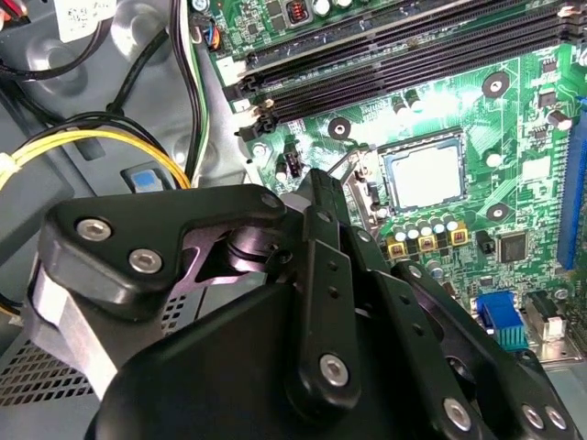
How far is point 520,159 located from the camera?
188 millimetres

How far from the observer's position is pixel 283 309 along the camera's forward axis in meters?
0.082

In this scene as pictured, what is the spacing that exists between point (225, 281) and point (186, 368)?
5.0 centimetres

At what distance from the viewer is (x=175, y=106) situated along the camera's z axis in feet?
0.632

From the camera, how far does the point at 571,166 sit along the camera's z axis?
0.183 m

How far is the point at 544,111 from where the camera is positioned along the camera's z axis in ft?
0.567

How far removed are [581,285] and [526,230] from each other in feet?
0.140

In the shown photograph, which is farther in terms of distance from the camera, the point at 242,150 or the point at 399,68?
the point at 242,150

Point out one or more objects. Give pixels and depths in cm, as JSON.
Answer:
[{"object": "socket", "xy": [367, 188], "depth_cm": 20.1}, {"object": "cpu", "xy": [423, 174], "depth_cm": 19.0}]

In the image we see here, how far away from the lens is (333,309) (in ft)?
0.260

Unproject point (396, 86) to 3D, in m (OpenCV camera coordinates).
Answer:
(0.047, -0.060, 0.165)

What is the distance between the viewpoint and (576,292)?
0.215 m

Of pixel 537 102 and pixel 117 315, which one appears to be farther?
pixel 537 102

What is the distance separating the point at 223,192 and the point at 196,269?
0.023 meters

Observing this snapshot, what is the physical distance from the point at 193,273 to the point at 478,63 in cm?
14.9

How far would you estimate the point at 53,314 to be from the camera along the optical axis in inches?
2.93

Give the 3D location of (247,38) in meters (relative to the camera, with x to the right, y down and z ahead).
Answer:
(-0.021, -0.080, 0.162)

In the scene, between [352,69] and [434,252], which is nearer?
[352,69]
